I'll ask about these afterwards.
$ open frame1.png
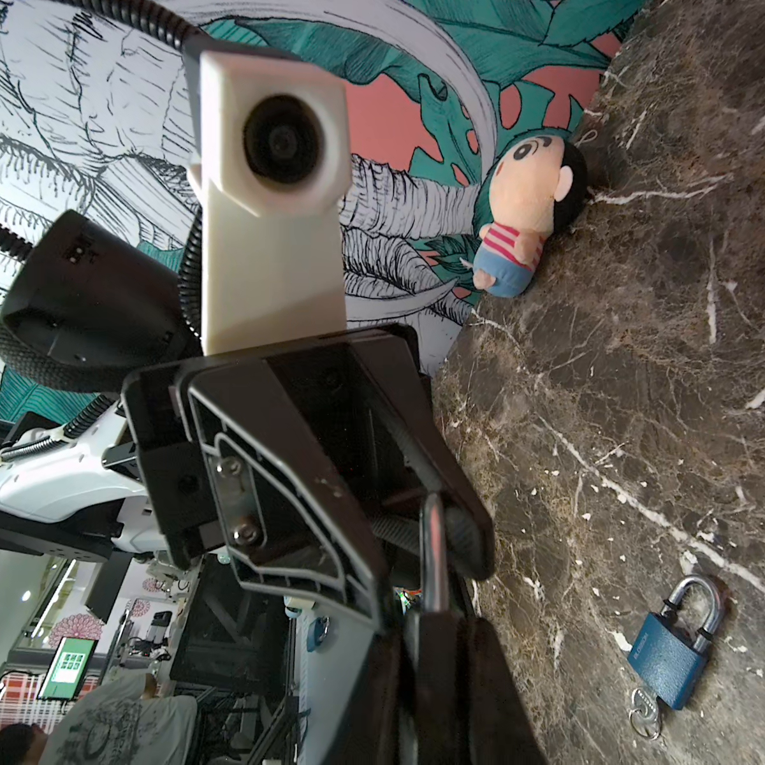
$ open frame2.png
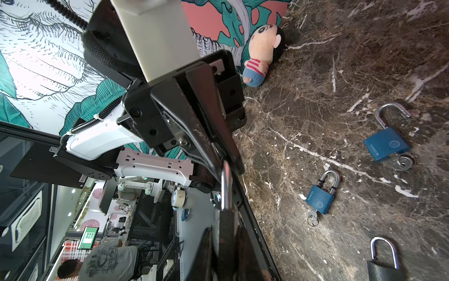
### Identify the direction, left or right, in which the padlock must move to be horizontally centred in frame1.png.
left

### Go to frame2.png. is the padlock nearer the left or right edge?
right

